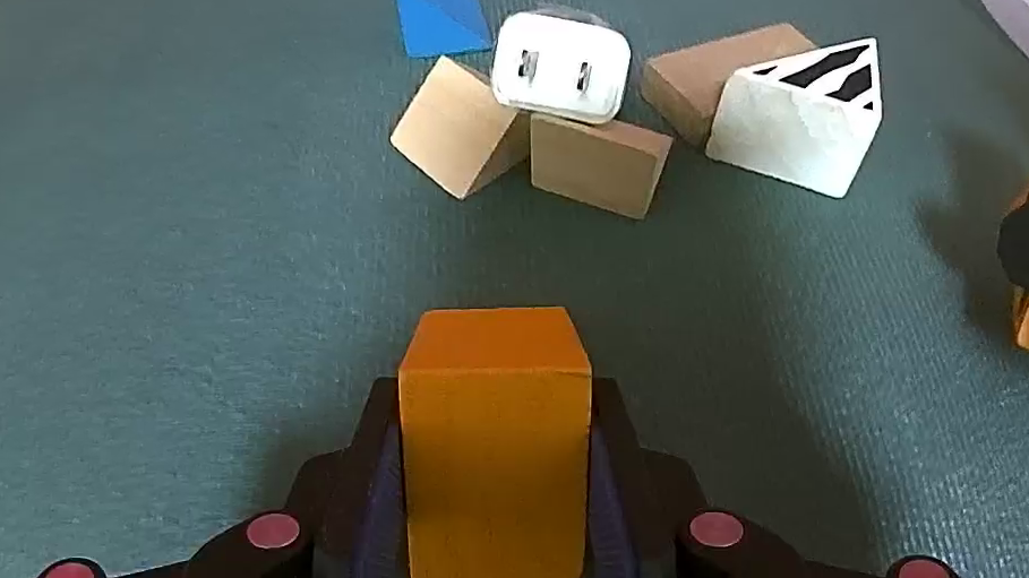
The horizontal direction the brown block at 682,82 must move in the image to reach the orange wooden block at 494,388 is left.
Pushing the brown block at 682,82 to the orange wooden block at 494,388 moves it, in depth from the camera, closer
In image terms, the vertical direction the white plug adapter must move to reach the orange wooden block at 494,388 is down.
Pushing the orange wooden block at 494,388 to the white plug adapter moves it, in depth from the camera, farther
